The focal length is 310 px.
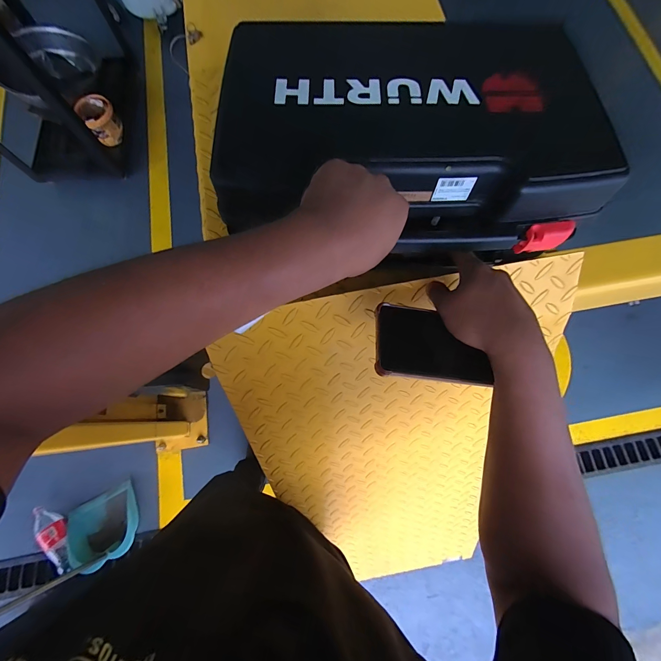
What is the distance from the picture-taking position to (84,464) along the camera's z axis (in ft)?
4.412

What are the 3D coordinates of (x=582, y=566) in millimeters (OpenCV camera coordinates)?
(204, 192, 255)

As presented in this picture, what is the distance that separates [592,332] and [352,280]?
6.552ft

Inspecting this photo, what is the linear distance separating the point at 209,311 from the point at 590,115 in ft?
1.402

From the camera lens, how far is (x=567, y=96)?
0.335m

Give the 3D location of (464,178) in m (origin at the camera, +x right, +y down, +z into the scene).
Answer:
(0.140, -0.159, 0.328)

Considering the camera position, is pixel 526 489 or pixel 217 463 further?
pixel 217 463

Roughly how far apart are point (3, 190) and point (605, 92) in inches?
117.44

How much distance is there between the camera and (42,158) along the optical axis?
170.2cm

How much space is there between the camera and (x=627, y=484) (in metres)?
1.380

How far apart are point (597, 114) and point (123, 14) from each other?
106.31 inches

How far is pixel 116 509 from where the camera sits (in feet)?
4.373

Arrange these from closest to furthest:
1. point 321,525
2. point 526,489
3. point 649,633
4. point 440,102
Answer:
point 526,489 < point 440,102 < point 321,525 < point 649,633

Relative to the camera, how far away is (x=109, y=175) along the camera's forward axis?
5.462 ft

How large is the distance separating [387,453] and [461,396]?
6.84 inches

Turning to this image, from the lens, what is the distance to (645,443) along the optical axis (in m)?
1.371

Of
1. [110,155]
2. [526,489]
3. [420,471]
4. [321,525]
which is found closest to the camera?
[526,489]

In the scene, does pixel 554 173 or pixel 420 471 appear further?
pixel 420 471

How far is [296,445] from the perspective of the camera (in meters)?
0.531

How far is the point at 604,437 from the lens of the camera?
1.383 m

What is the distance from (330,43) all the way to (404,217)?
28.7 cm

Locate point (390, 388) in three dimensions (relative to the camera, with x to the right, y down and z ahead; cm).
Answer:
(9.2, 8.9, 48.3)

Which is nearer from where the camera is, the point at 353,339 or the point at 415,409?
the point at 353,339
